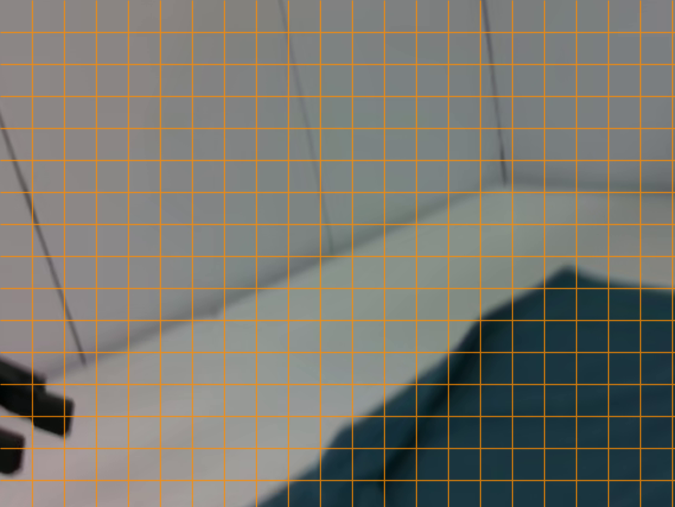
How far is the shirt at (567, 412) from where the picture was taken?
Close to 525 millimeters.
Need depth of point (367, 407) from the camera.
593 millimeters or so.
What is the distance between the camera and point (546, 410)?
Somewhere near 532 millimeters.
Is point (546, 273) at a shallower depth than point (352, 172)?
Yes.
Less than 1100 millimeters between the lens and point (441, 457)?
Yes.
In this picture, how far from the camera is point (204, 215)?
It's roughly 929 millimeters from the lens.
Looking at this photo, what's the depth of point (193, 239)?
Its depth is about 925 millimeters.
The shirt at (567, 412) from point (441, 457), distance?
Looks like 102 millimeters.
